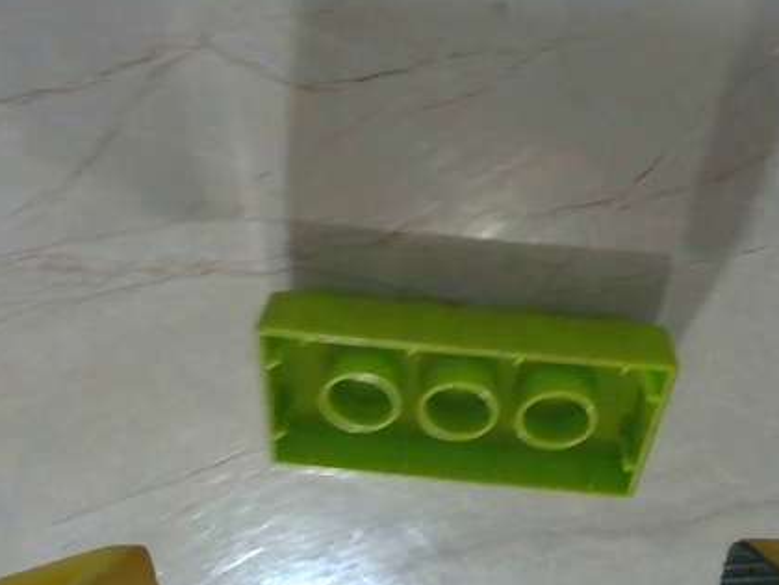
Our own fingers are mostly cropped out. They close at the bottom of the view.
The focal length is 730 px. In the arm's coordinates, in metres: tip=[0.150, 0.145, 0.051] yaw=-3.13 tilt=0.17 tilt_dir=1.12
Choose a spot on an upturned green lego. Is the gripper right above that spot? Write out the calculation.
Upturned green lego: pixel (466, 398)
Going straight down, the gripper lands at: (453, 406)
Offset right in the image: about 0.002 m
Offset up in the image: about 0.000 m
Image right, in the arm's axes = (cos(yaw), sin(yaw)) = (cos(-3.13), sin(-3.13)) = (-1.000, -0.012)
Image up, in the arm's axes = (-sin(yaw), cos(yaw)) = (0.012, -1.000)
Move = offset right * image right + offset up * image up = 0.002 * (-1.000, -0.012) + 0.000 * (0.012, -1.000) = (-0.002, 0.000) m
New position = tip + move = (0.150, 0.145) + (-0.002, 0.000) = (0.148, 0.145) m
Length of the move = sqrt((-0.002)^2 + 0.000^2) = 0.002 m
Lined up (within 0.02 m)? 0.002 < 0.02, so yes
